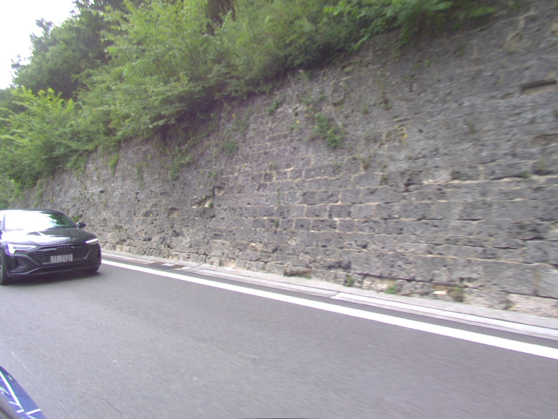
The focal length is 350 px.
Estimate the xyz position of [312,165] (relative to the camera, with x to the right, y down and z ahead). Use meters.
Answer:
(0.74, -0.94, 7.62)

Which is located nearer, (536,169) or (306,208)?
(536,169)

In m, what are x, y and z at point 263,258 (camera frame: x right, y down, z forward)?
(-0.35, 1.07, 7.90)

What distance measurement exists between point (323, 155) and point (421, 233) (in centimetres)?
270

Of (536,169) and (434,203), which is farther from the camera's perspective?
(434,203)

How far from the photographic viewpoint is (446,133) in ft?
19.3

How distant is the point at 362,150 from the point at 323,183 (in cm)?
103

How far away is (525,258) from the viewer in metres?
4.74

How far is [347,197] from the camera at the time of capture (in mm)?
6806

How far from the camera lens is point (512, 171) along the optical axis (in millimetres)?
5101

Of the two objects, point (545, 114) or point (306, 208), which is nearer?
point (545, 114)

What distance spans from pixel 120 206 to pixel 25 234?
15.6 feet

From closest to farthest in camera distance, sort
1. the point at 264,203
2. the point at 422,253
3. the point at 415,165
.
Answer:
the point at 422,253, the point at 415,165, the point at 264,203

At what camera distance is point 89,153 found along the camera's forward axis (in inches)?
690

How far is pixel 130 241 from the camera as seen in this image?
40.3 ft

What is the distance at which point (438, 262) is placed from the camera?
544 cm

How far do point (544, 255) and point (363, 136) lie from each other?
11.7ft

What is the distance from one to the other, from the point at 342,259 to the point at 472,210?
236 centimetres

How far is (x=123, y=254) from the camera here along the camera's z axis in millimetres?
12291

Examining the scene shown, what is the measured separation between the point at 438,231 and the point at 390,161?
156 cm

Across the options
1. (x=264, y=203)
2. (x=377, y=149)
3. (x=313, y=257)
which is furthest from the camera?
(x=264, y=203)

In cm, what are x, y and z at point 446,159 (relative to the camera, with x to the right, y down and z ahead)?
(278, -81, 574)

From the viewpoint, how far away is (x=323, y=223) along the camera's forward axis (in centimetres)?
709
